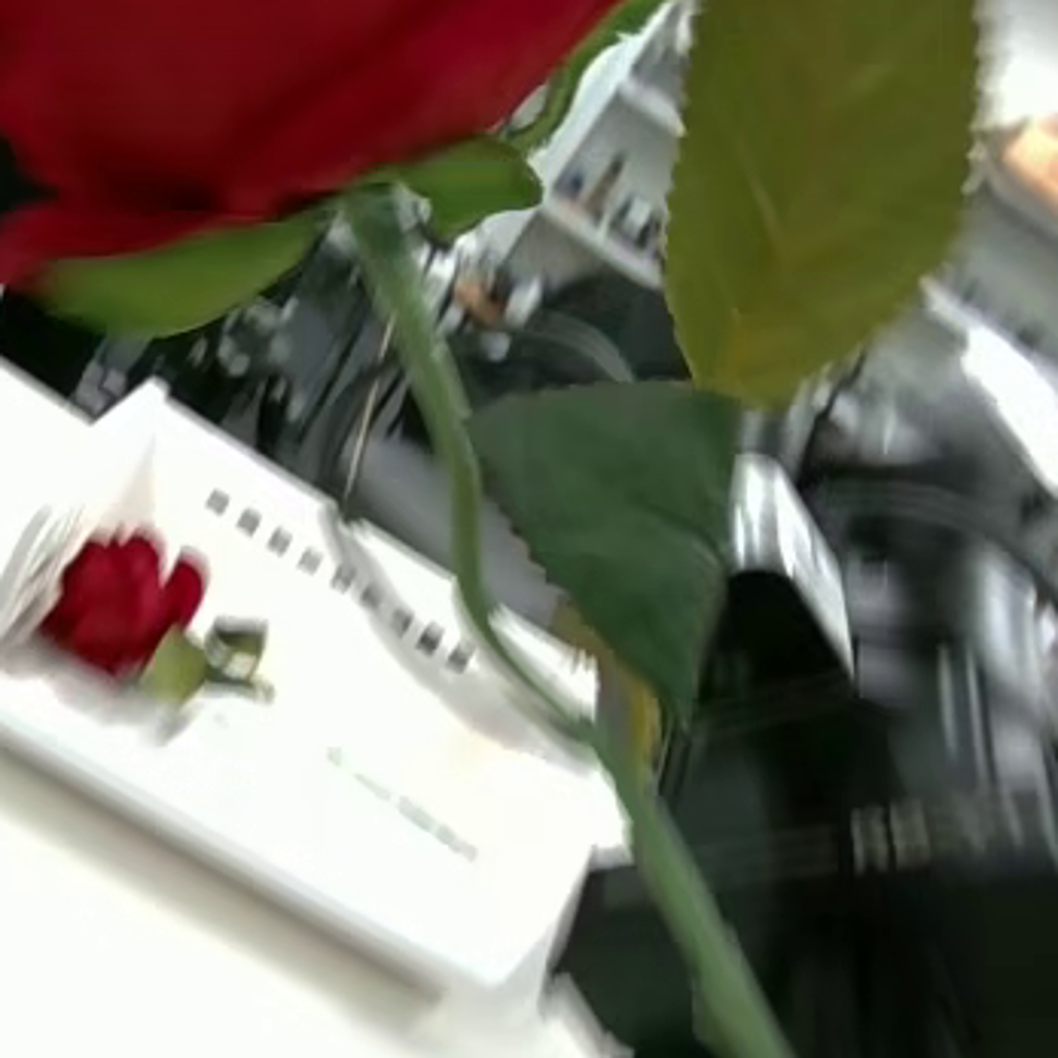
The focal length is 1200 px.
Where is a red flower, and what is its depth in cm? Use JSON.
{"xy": [108, 602], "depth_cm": 67.6}
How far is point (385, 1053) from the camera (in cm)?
59.2
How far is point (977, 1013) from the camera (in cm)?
21.6
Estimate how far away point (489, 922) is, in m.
0.681
